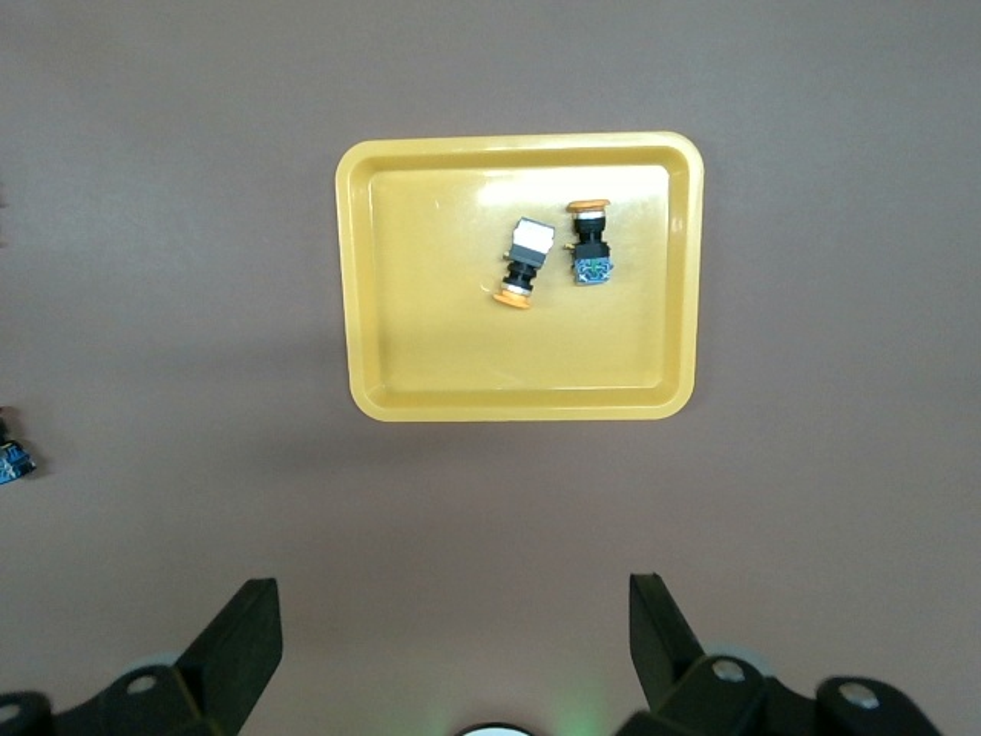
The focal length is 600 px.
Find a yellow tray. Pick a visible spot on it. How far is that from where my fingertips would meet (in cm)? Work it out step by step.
Where the fingertips would meet: at (455, 586), depth ≈ 16.4 cm
Yellow tray: at (431, 207), depth ≈ 56.6 cm
Ahead = object depth - fingertip depth = 56.6 - 16.4 = 40.2 cm
Right of the fingertips ≈ -4.9 cm
Down from the fingertips ≈ -21.5 cm
Distance = √(ahead² + right² + down²) = √(40.2² + (-4.9)² + (-21.5)²) = 45.9 cm
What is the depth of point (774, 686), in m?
0.105
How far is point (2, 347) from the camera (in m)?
0.620
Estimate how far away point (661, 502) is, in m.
0.615
